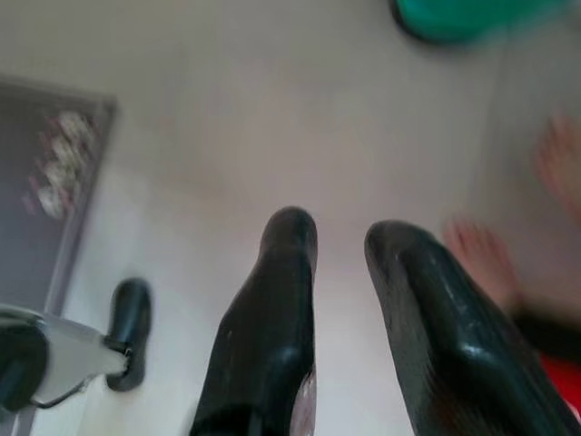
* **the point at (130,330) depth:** 62 cm
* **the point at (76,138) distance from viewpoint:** 71 cm
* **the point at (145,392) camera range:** 65 cm
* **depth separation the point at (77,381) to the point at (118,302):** 20 cm
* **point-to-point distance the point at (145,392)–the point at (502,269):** 67 cm
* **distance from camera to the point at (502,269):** 65 cm
